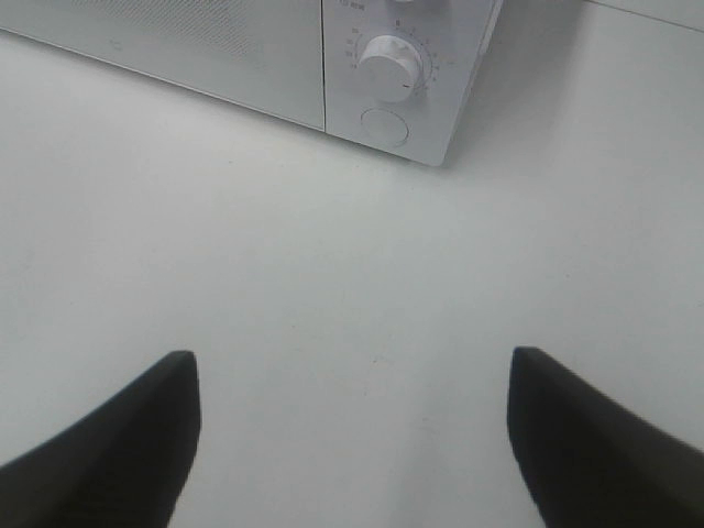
- am i right that the spot at (452, 221) is further from camera than the spot at (424, 421)
- yes
- By what amount is the spot at (260, 144) deeper than the spot at (393, 18)? Roughly is fine.
- about 5 inches
- Say the depth of the round button @ (385, 129). Roughly is fine.
- about 15 inches
- i need the depth for the spot at (36, 210)
Roughly is fine.
- about 16 inches
- Estimate depth: the spot at (69, 106). Roughly is fine.
- about 17 inches
- Report the point-to-point distance between the round button @ (385, 129) and the spot at (53, 244). Roughly is fine.
- about 10 inches
- distance camera the spot at (53, 244)
Roughly is fine.
- about 15 inches
- I need the actual distance from the spot at (424, 421) to the spot at (36, 210), not the on-screen one. Roughly is fine.
- about 12 inches
